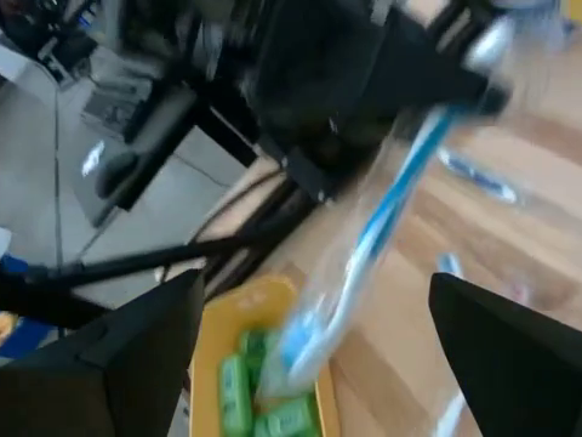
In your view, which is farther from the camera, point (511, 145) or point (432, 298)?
point (511, 145)

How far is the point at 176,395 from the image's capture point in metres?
0.09

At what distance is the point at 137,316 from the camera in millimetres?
75

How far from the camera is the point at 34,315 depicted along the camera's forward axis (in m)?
0.43

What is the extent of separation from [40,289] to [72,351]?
436mm

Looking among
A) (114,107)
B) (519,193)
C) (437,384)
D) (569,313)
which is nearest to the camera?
(569,313)

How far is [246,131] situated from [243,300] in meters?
0.51

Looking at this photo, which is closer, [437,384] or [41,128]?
[437,384]

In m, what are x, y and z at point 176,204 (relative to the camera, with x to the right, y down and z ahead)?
(-0.693, -0.084, 2.363)

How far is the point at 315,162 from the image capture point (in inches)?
20.87

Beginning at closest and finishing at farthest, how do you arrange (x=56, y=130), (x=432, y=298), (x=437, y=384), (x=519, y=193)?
(x=432, y=298) → (x=437, y=384) → (x=519, y=193) → (x=56, y=130)

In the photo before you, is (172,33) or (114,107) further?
(114,107)

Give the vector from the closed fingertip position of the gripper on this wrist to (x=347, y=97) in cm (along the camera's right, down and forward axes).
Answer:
(1.2, -6.2, 3.1)

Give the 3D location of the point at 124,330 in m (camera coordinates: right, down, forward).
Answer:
(-0.030, 0.020, 0.069)

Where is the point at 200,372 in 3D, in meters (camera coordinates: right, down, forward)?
(-0.100, 0.170, 0.431)

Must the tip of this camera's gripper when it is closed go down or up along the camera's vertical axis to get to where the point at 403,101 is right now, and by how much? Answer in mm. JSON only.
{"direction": "up", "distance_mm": 57}

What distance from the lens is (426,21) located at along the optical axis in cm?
58.3

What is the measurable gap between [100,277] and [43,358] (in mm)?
431

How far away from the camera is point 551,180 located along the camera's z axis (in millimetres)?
385

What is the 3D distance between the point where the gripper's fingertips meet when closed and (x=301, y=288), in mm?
395

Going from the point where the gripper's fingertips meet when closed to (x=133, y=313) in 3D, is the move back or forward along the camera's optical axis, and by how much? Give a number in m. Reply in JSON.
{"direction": "back", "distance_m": 0.033}

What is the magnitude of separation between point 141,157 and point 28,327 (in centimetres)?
242.7

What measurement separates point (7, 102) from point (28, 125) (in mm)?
356

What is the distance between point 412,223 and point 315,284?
13.7 centimetres

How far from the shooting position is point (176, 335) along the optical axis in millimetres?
86

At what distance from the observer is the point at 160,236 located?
2.30 metres

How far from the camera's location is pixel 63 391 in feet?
0.16
